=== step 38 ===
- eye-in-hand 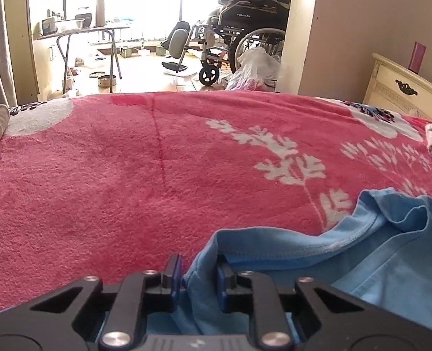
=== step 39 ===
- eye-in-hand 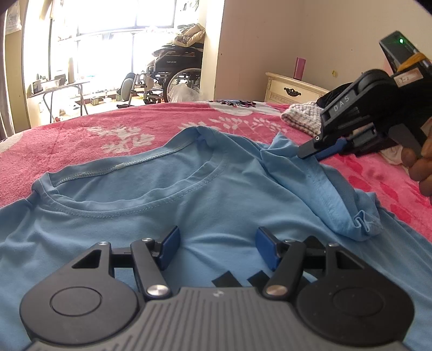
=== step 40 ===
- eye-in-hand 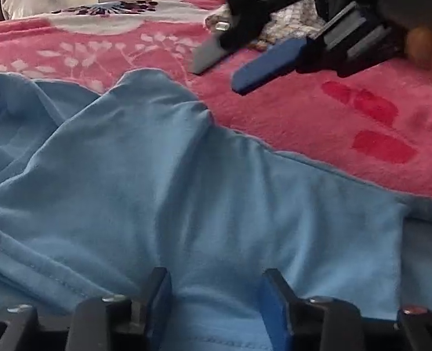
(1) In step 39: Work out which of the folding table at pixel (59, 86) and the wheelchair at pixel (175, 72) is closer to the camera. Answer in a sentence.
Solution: The closer one is the folding table.
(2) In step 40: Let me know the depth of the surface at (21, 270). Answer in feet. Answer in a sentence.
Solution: It's about 0.5ft away.
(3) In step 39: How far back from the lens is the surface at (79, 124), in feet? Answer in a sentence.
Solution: The camera is 1.0ft from the surface at (79, 124).
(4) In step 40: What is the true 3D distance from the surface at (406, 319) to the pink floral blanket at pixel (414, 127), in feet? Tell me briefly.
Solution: Roughly 0.8ft in a straight line.
